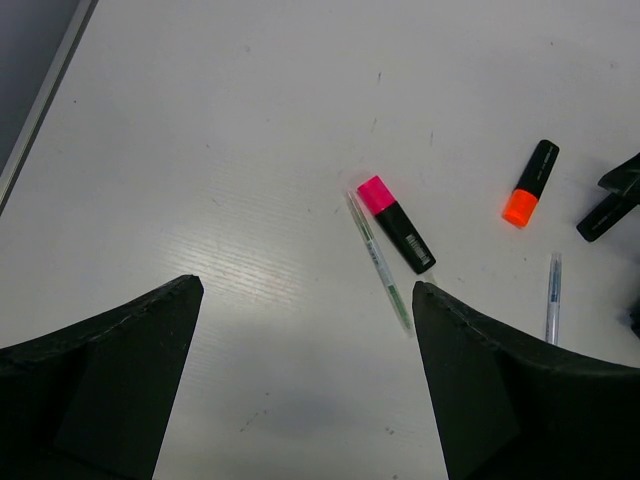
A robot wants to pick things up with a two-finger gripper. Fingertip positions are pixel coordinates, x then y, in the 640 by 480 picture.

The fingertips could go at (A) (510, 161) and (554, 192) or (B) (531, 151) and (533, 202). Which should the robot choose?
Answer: A

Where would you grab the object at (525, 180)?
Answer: [[511, 170], [548, 194]]

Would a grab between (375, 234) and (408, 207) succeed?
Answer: Yes

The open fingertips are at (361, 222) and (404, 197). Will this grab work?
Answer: Yes

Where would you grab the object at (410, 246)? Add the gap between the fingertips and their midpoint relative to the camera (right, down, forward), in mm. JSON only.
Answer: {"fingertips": [[377, 239], [413, 214]], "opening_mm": 47, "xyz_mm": [74, -17, 388]}

